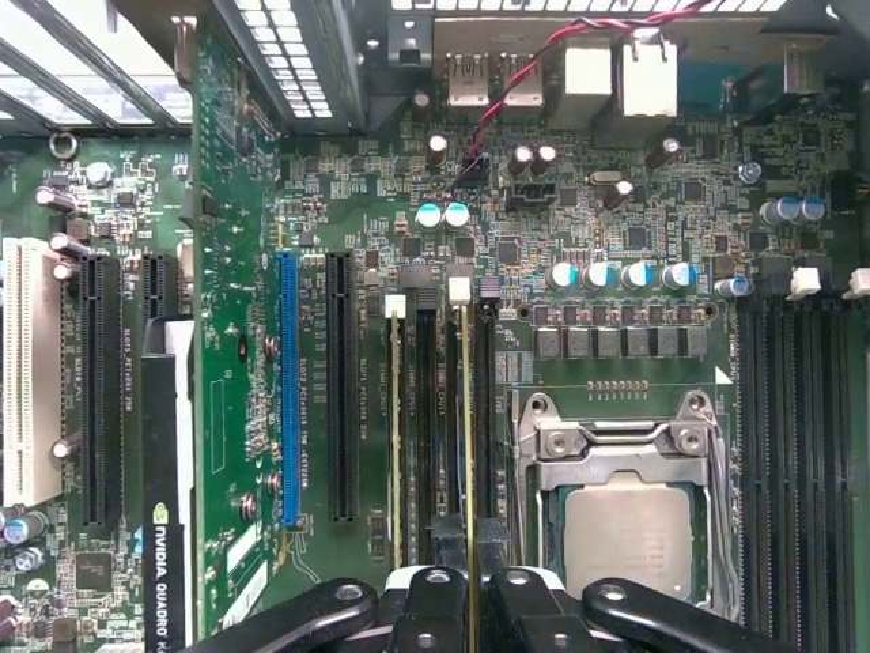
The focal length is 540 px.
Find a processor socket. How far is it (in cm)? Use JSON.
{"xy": [628, 523], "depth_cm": 18.2}
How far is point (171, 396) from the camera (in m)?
0.12
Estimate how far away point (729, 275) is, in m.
0.19
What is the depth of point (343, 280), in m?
0.18
